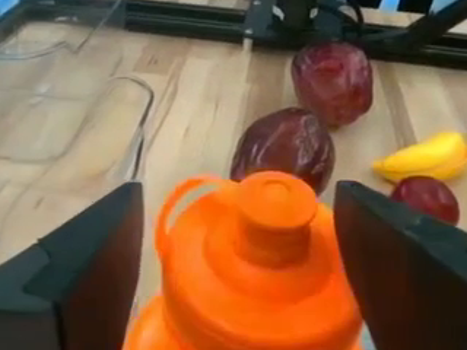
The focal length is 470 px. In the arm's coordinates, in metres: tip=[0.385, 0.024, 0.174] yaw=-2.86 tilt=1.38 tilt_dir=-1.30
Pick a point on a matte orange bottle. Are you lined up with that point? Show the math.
Matte orange bottle: at (251, 317)
Going straight down, the gripper lands at: (245, 202)
Offset right in the image ~ 0.000 m
Offset up in the image ~ -0.024 m
Image right, in the arm's axes = (cos(yaw), sin(yaw)) = (cos(-2.86), sin(-2.86)) = (-0.961, -0.278)
Image up, in the arm's axes = (-sin(yaw), cos(yaw)) = (0.278, -0.961)
Move = offset right * image right + offset up * image up = 0.000 * (-0.961, -0.278) + (-0.024) * (0.278, -0.961) = (-0.007, 0.023) m
Goal = tip + move = (0.385, 0.024) + (-0.007, 0.023) = (0.378, 0.047) m
Length of the move = sqrt((-0.007)**2 + 0.023**2) = 0.024 m
Lined up (within 0.02 m)? 0.024 >= 0.02, so no
